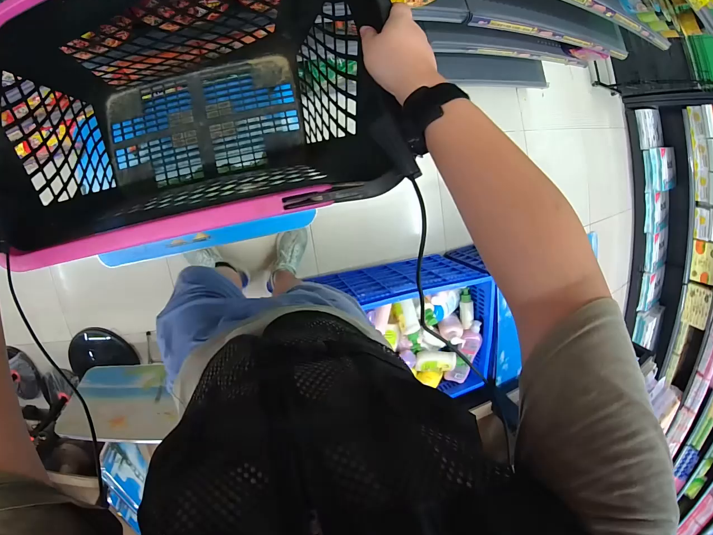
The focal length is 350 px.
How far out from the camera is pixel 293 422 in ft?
0.777

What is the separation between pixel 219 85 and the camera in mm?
654

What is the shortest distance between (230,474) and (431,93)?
1.117 ft

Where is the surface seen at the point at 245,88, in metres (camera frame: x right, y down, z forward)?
(-0.239, -0.406, 0.676)

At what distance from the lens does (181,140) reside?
656 millimetres

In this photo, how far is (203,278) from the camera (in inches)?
26.29

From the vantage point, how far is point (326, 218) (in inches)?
53.47

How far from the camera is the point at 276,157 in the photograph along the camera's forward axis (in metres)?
0.729

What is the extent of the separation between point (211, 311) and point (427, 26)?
98.0cm

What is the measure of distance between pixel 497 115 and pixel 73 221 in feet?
6.417

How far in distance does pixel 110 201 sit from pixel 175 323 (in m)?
0.287

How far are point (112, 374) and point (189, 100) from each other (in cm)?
89.9

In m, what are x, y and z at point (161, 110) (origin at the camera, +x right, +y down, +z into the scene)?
(-0.431, -0.356, 0.629)

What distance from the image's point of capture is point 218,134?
26.76 inches

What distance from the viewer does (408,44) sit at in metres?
0.287

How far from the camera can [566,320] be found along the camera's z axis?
0.220 meters

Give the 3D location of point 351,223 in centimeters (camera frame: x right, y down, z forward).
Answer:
(-2.0, -17.9, 141.6)
